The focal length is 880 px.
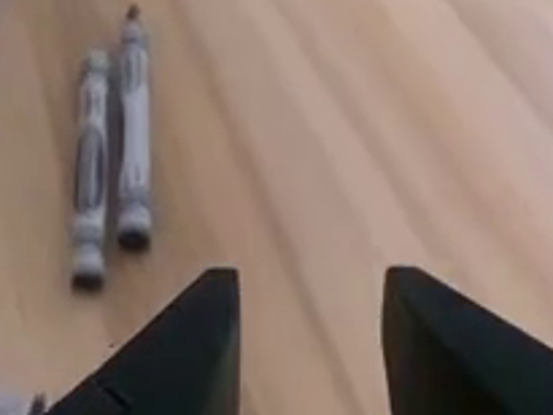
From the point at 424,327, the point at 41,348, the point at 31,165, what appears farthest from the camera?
the point at 31,165

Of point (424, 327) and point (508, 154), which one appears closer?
point (424, 327)

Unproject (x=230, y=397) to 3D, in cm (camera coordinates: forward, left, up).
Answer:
(8.7, 0.5, -1.8)

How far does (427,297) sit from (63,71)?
0.630ft

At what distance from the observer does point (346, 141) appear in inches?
10.13

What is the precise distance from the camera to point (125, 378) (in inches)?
2.93

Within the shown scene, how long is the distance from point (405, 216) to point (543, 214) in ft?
0.129

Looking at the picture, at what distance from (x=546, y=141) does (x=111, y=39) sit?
13.7 cm

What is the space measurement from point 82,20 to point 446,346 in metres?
0.221

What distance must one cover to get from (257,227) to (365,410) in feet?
0.185

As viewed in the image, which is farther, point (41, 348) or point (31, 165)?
point (31, 165)

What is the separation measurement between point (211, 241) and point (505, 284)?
7.8 centimetres

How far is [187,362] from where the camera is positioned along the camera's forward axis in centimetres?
7.8

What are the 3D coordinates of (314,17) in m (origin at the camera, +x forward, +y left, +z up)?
(0.288, -0.012, 0.063)

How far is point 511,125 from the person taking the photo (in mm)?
267

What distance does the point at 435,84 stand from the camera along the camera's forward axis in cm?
27.4

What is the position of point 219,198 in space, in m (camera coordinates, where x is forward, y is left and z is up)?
(0.241, 0.016, 0.003)

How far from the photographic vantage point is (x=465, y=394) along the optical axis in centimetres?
8.0

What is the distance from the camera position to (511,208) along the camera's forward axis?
0.248 m

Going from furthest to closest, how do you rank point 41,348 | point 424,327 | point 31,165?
point 31,165 → point 41,348 → point 424,327

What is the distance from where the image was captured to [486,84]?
10.87 inches

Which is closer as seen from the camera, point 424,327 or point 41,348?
point 424,327

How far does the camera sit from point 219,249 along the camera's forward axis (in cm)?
23.1
